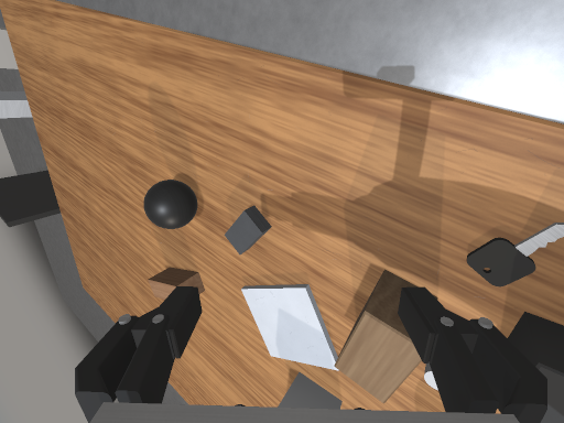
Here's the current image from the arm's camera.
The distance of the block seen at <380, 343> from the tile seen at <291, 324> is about 14 centimetres.
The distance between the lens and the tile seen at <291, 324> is 28 centimetres.
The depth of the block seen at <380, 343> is 16 centimetres.
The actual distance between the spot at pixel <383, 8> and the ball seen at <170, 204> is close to 74 centimetres.
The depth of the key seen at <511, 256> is 15 centimetres.
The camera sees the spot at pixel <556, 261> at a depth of 14 centimetres.
